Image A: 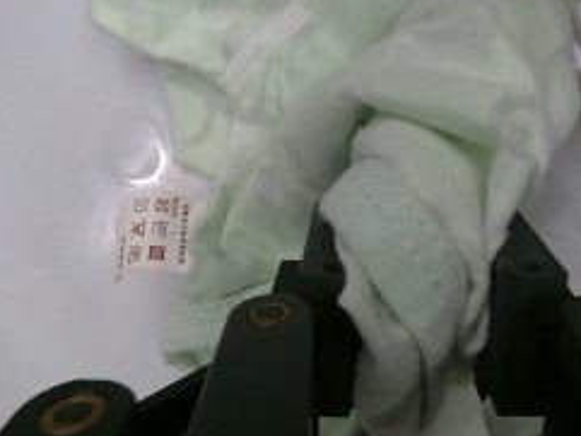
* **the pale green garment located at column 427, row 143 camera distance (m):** 0.086
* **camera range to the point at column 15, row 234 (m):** 0.198
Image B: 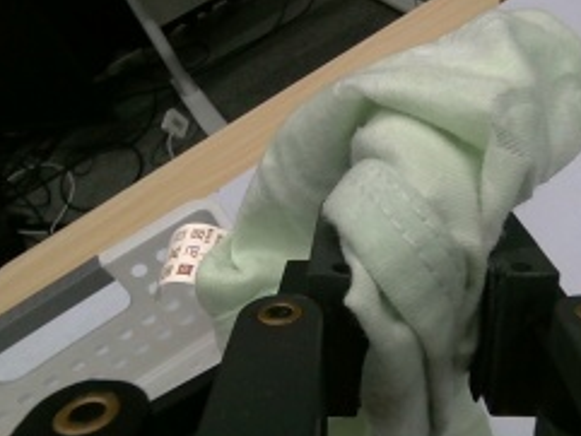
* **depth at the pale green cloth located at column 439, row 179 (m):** 0.083
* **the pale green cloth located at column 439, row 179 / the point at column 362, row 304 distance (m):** 0.024
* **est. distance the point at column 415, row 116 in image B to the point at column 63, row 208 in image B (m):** 1.720
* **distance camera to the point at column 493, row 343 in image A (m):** 0.080
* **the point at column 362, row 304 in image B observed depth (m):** 0.079
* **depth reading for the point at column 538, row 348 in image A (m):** 0.078
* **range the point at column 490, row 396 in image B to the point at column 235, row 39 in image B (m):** 1.987
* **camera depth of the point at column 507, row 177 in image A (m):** 0.081
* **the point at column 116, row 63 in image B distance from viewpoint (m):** 2.132
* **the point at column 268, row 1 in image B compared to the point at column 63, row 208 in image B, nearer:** point at column 63, row 208 in image B
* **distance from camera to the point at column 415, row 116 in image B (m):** 0.089
